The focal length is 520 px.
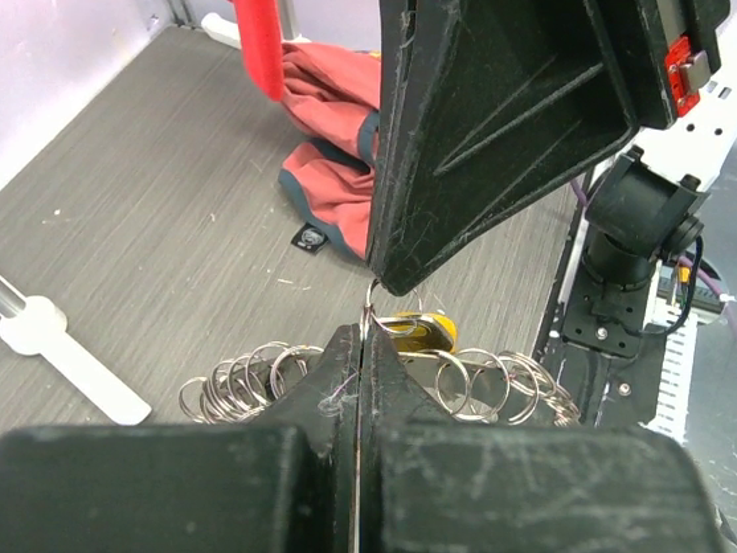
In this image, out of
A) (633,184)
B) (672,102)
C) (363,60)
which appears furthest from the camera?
(363,60)

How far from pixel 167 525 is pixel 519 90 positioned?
0.413 feet

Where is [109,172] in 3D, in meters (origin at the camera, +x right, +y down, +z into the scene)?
(-0.342, -0.137, 0.679)

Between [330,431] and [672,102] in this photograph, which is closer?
[330,431]

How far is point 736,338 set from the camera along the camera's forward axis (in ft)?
1.577

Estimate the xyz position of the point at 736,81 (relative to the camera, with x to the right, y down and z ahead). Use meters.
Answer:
(0.259, -0.138, 0.364)

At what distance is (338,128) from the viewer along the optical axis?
1.891 ft

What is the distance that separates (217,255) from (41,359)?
0.689 ft

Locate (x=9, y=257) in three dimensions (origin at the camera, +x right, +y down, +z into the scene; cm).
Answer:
(-43.2, -2.3, 61.5)

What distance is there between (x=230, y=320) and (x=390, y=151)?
0.437 meters

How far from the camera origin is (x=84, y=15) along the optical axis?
2.448ft

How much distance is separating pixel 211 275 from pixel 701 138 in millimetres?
475

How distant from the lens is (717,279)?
0.513 m

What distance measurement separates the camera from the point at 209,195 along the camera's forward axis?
2.102 feet

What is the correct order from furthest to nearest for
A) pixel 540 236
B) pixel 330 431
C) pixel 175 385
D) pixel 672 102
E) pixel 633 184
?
pixel 540 236 → pixel 175 385 → pixel 633 184 → pixel 672 102 → pixel 330 431

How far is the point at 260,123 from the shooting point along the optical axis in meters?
0.705

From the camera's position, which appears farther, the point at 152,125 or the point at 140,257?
the point at 152,125

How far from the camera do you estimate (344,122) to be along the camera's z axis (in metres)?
0.581

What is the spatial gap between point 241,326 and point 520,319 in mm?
284

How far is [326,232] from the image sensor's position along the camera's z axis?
1.876 feet

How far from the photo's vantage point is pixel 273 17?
0.499m

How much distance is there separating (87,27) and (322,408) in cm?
87.6

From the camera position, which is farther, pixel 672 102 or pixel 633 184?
pixel 633 184
